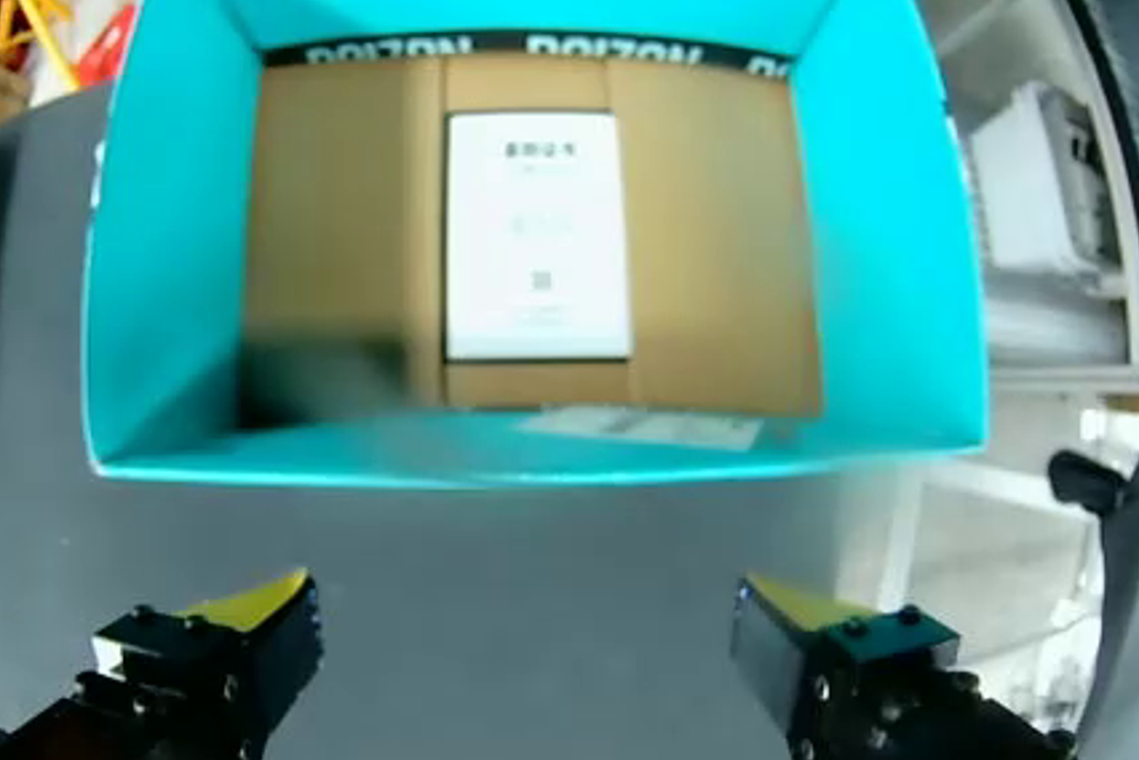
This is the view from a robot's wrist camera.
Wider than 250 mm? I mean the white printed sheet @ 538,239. No
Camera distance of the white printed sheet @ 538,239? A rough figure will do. Approximately 35 cm
